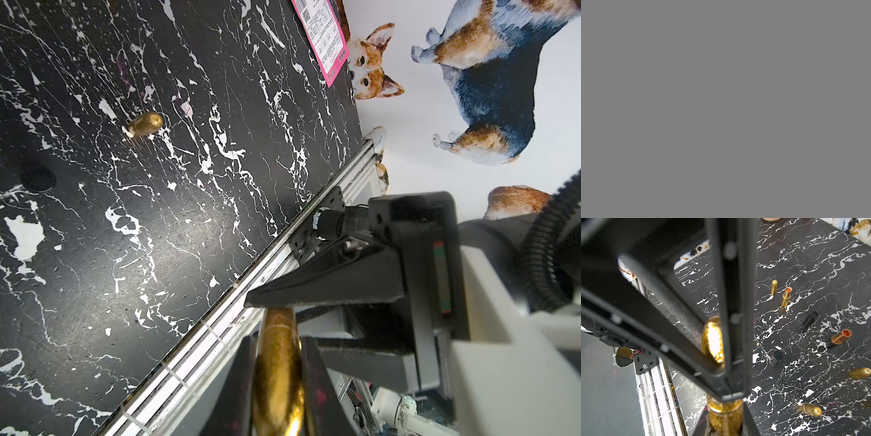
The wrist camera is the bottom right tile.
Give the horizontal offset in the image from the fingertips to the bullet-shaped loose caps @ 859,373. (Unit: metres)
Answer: 0.265 metres right
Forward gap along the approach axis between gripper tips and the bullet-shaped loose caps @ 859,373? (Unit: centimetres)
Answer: 14.1 centimetres
